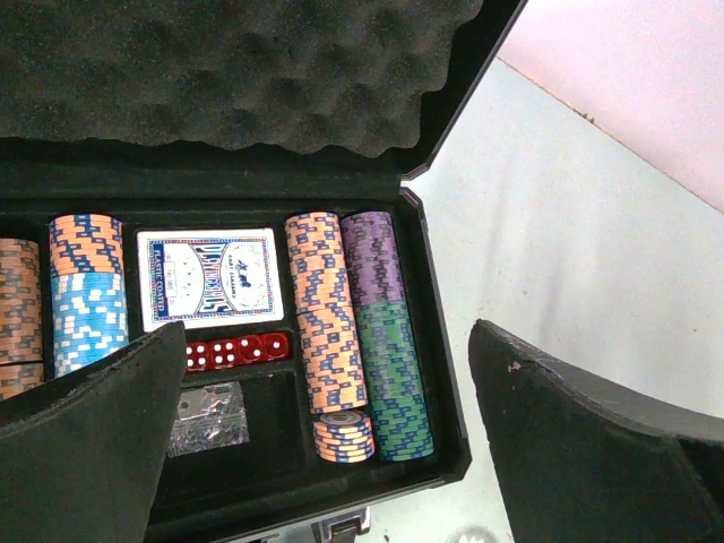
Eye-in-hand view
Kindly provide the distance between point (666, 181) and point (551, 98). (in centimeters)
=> 19.5
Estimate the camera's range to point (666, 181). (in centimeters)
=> 62.7
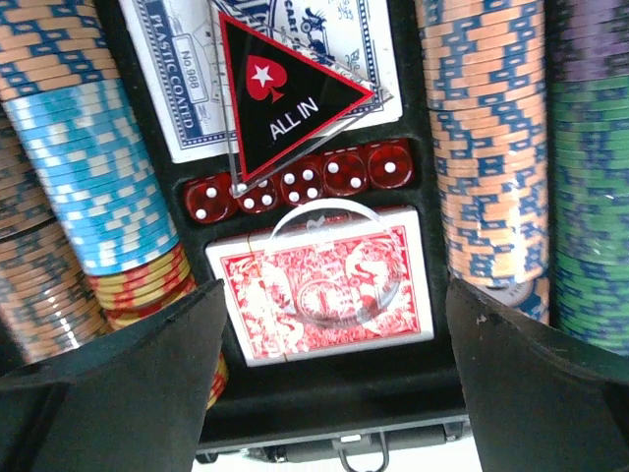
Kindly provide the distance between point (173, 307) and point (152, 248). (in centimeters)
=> 5.9
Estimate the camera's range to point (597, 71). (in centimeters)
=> 13.1
